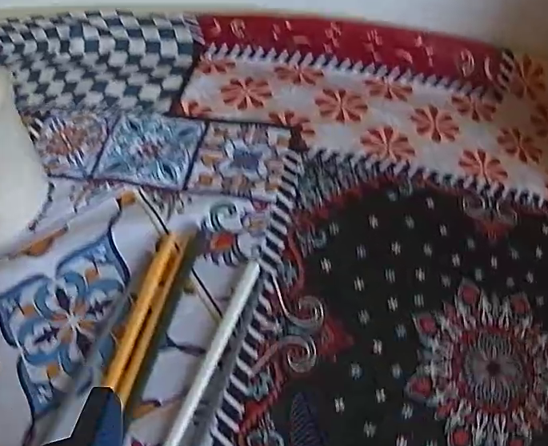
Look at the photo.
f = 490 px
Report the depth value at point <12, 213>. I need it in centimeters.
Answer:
Point <12, 213> sits about 27.9 cm away.
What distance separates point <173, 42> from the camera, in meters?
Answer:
Approximately 0.396 m.
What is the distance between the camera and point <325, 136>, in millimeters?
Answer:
345 mm or so.
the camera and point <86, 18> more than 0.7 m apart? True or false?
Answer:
False.
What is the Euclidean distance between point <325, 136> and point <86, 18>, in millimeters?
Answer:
228 mm or so.
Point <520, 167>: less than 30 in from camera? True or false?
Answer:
True.
